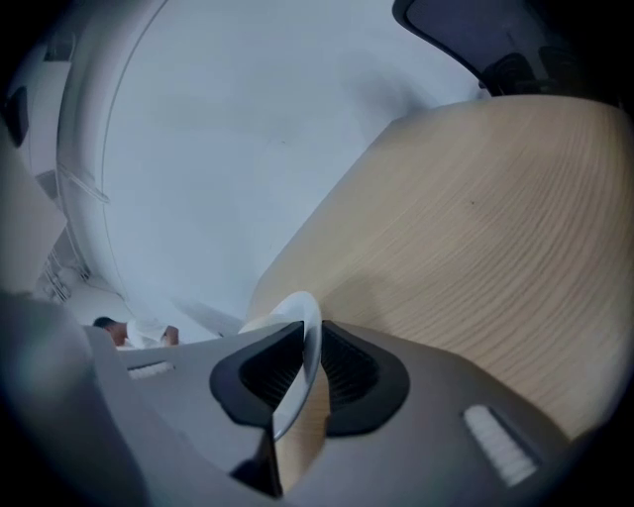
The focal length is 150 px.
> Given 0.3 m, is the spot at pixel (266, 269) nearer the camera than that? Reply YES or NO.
NO
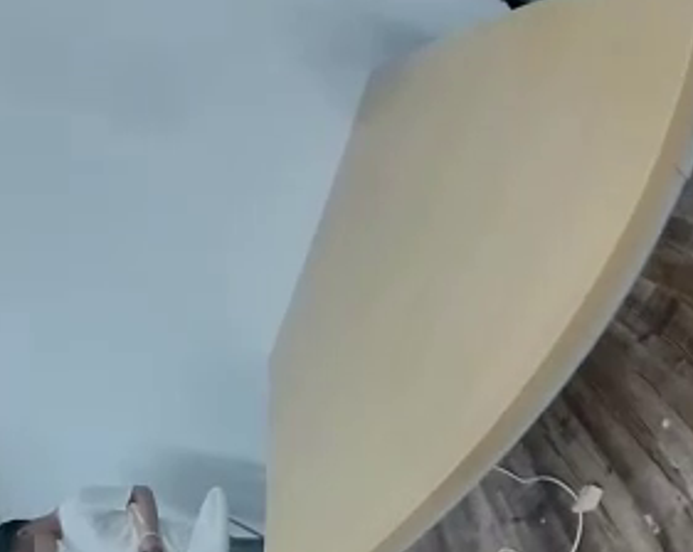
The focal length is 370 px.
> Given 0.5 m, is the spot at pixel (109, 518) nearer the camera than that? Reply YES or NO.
NO
